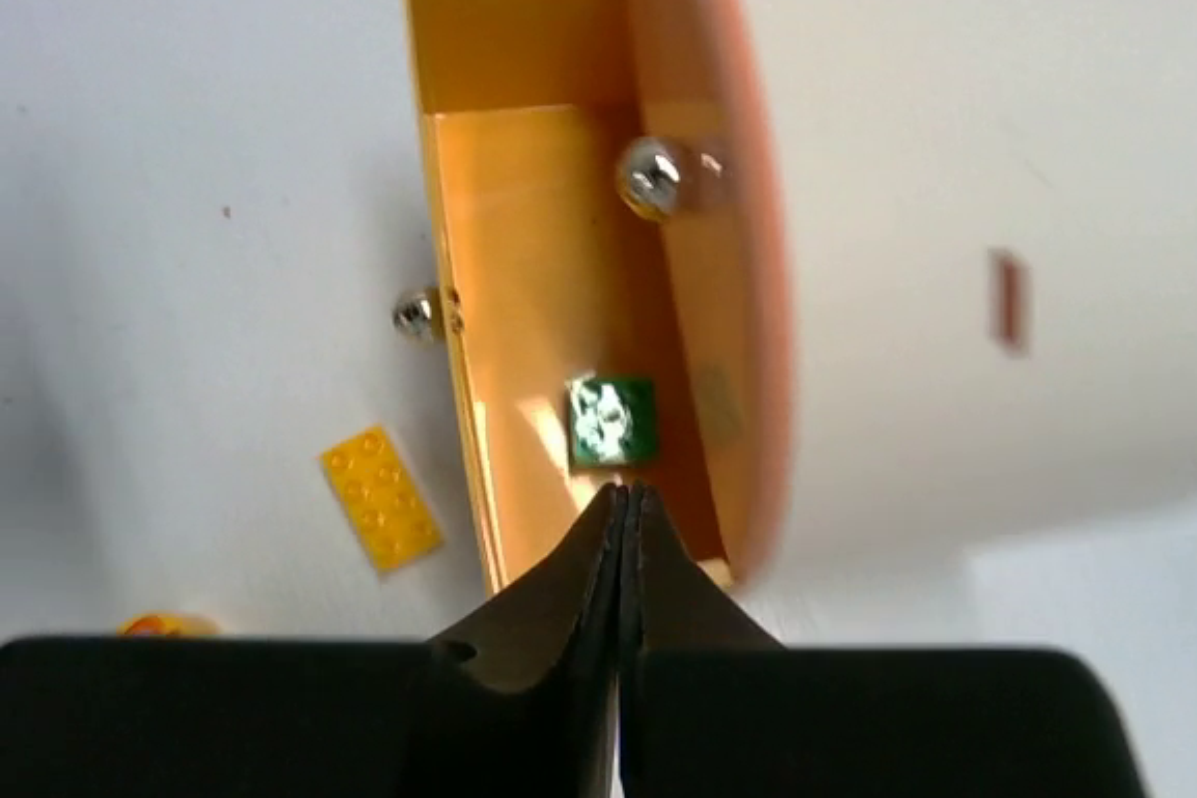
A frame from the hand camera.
How wide is the green brick at [610, 411], so I know how far to open the claw, in cm? Answer: 3.2 centimeters
Please tell me the depth of the green brick at [610, 411] as seen from the camera. Measure in cm. Answer: 29.7 centimeters
